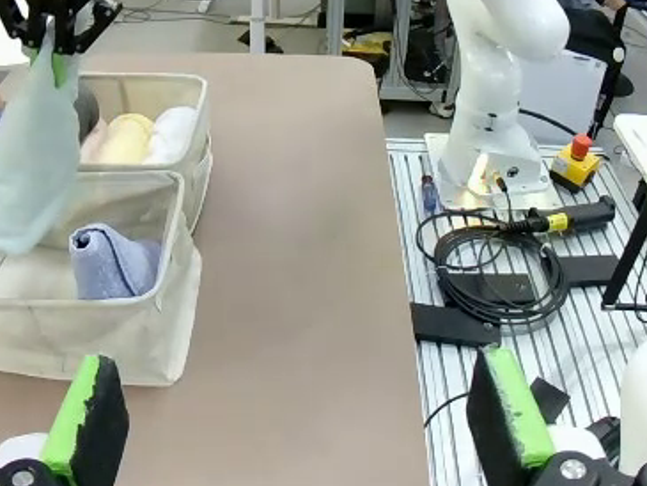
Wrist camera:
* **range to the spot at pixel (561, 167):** 1199 mm
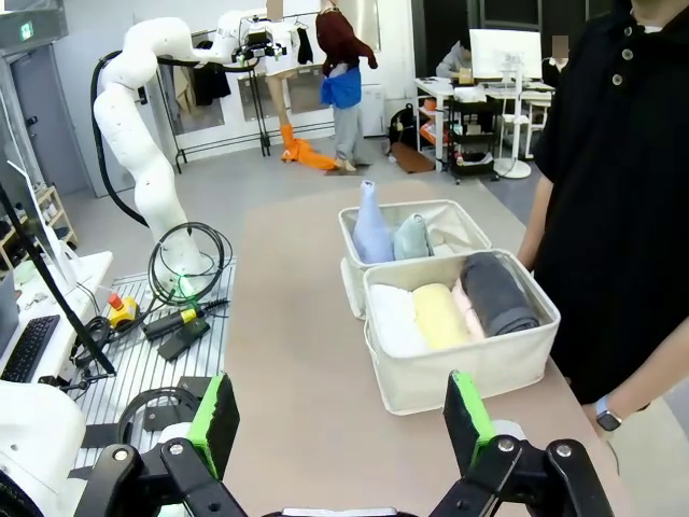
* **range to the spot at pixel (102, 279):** 1144 mm
